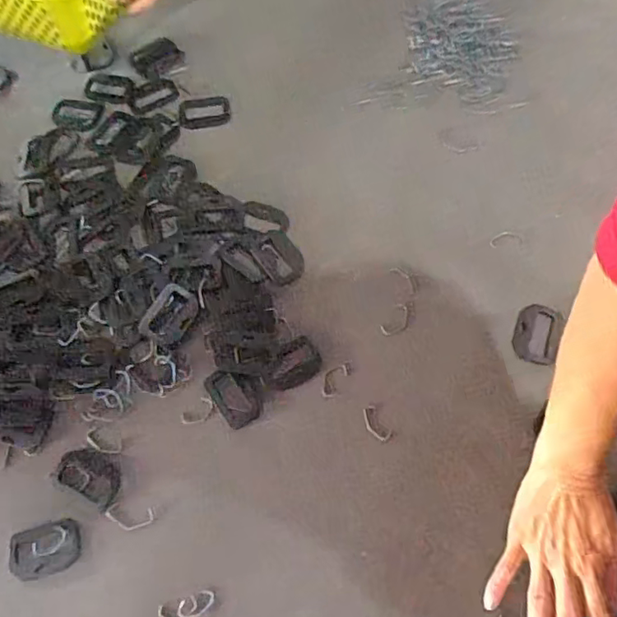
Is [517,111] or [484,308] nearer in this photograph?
[484,308]

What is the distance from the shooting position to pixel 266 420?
539mm

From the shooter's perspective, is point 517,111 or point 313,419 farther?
point 517,111

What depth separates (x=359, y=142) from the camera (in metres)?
0.660

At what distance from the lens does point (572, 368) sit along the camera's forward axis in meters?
0.413

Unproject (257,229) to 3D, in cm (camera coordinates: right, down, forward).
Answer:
(-5.5, -8.5, 61.1)

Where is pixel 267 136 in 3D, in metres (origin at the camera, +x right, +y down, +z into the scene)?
(-0.048, -0.203, 0.665)

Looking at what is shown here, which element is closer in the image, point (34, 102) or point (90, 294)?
point (90, 294)

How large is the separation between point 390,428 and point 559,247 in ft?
0.881

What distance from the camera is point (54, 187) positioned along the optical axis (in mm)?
635

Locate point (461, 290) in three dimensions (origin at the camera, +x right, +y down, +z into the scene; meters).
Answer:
(0.161, -0.019, 0.591)

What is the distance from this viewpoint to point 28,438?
20.69 inches

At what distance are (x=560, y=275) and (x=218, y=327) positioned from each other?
14.11 inches

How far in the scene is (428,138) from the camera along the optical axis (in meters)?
0.665

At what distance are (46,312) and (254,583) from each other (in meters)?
0.333

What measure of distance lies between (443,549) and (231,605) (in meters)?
0.189

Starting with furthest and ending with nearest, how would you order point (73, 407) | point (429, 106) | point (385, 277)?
point (429, 106), point (385, 277), point (73, 407)

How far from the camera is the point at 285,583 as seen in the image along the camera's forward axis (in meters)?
0.489

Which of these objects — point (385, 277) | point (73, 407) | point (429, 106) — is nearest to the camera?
point (73, 407)

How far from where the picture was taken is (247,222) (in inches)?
24.20

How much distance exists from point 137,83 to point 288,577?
0.578 meters

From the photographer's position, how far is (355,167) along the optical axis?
651 millimetres

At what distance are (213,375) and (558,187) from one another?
0.432 meters
